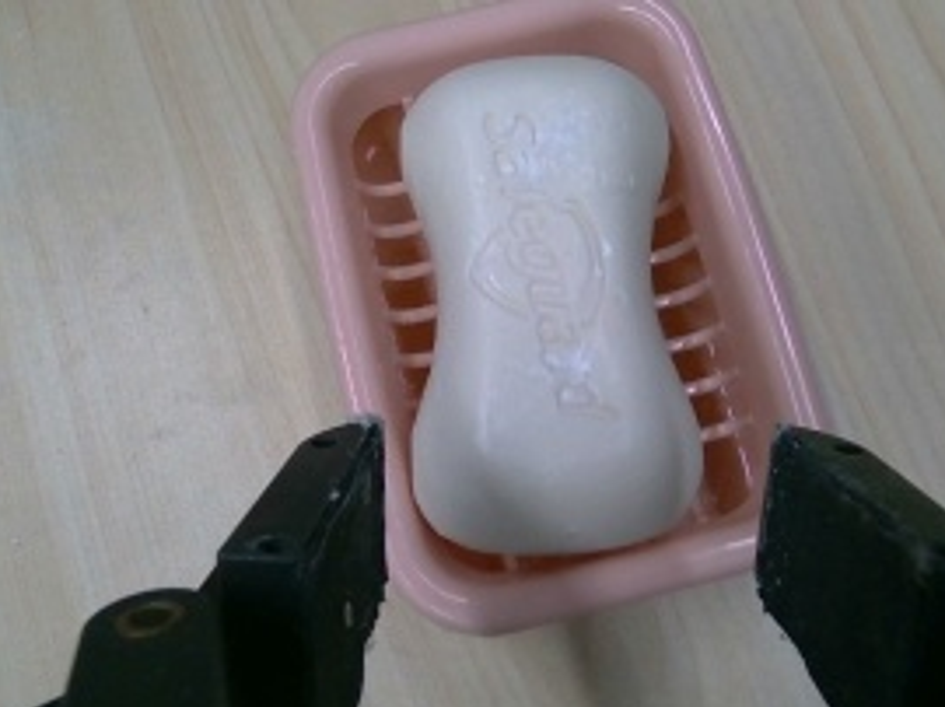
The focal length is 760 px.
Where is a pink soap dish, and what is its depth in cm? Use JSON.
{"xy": [481, 593], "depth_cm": 13.5}
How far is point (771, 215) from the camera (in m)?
0.183
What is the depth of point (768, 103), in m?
0.188
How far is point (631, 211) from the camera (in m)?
0.133
